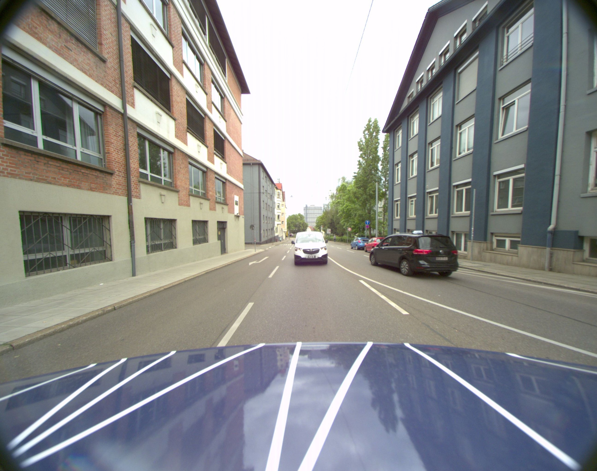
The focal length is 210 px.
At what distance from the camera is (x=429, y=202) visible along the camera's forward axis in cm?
1726

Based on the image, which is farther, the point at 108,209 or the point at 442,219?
the point at 442,219

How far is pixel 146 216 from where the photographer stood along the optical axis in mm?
8853

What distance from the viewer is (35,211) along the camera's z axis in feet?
16.9

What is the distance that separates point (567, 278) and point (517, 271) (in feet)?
5.38

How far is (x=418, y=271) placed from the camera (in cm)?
713

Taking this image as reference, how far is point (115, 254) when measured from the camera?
738 cm

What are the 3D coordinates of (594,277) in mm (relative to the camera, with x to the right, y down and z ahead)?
(10293, 1382, 7328)

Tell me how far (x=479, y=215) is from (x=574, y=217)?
412 centimetres

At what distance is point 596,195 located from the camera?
7562 mm

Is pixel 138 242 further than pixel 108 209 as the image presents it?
Yes

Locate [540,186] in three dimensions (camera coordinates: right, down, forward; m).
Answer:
(10.30, -2.21, 8.97)

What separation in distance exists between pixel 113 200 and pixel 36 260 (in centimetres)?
273

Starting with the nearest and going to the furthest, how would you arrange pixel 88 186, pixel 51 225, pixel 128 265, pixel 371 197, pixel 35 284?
pixel 35 284 < pixel 51 225 < pixel 88 186 < pixel 128 265 < pixel 371 197

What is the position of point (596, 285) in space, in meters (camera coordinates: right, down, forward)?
(9.64, 1.54, 6.81)

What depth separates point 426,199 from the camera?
57.1 ft

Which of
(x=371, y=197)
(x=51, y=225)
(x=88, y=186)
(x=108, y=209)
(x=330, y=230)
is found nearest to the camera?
(x=51, y=225)

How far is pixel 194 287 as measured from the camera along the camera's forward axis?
24.4 feet

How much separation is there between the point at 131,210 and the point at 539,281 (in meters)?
15.4

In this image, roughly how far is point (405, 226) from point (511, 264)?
10.7m

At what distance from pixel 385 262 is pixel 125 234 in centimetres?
1046

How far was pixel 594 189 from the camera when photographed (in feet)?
27.1
